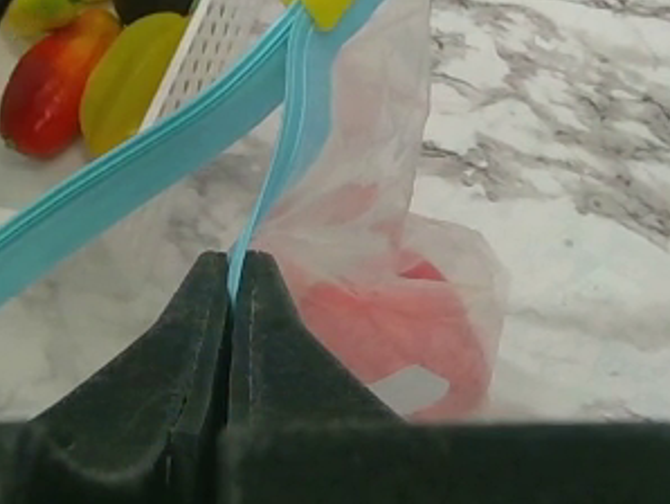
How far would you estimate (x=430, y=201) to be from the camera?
0.477 m

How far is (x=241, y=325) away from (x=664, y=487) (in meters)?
0.079

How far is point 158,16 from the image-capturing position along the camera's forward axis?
0.497m

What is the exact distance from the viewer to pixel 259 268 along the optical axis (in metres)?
0.135

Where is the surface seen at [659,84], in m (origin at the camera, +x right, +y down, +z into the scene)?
(0.185, -0.096, 0.508)

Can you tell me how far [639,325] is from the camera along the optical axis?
16.99 inches

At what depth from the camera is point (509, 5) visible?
1.811 ft

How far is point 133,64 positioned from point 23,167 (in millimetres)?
94

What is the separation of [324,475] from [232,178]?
1.535 feet

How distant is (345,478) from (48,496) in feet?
0.042

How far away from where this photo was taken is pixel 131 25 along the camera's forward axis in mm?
496

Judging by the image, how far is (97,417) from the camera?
0.272ft

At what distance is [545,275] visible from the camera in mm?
450

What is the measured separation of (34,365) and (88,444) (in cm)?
39.4

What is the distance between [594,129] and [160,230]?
9.69 inches

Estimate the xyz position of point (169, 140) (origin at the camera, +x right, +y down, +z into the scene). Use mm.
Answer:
(-30, -20, 157)

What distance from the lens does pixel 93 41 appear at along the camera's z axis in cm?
49.8

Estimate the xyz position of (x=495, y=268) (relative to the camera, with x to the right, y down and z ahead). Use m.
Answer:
(0.079, 0.007, 0.446)
